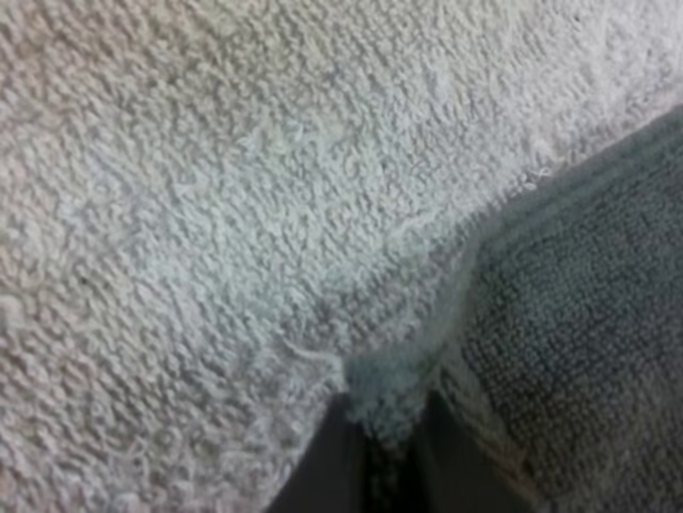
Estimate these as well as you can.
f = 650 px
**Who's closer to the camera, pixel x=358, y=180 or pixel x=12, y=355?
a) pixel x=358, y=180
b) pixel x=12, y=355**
b

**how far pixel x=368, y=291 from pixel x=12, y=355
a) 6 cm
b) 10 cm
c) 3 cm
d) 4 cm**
a

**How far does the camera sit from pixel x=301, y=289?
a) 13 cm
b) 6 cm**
a

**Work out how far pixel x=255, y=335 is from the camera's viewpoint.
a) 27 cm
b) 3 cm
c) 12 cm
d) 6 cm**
c

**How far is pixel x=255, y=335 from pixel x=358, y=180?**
4 cm

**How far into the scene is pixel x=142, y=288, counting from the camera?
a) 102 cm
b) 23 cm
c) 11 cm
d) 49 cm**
c

